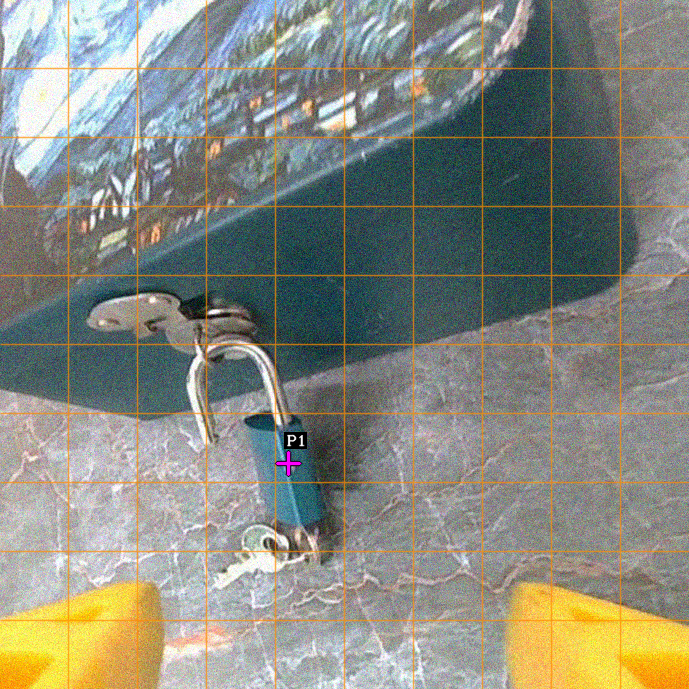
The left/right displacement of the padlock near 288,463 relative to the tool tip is 1cm left.
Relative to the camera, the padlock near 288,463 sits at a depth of 15cm.
